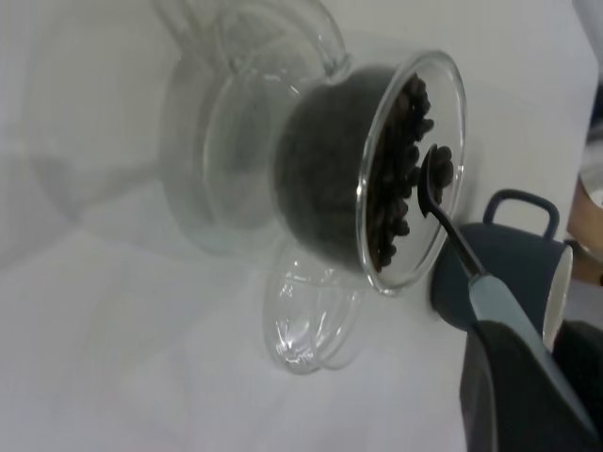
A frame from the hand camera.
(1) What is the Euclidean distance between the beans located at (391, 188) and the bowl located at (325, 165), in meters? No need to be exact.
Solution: 0.04 m
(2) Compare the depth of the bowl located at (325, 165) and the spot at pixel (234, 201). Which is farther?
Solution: the spot at pixel (234, 201)
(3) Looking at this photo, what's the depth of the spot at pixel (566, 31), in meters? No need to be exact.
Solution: 0.68 m
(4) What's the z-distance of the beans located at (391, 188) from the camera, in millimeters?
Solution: 219 mm
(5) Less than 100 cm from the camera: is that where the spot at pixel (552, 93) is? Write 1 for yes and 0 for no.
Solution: 1
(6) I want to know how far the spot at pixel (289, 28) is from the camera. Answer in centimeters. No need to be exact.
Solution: 27 cm
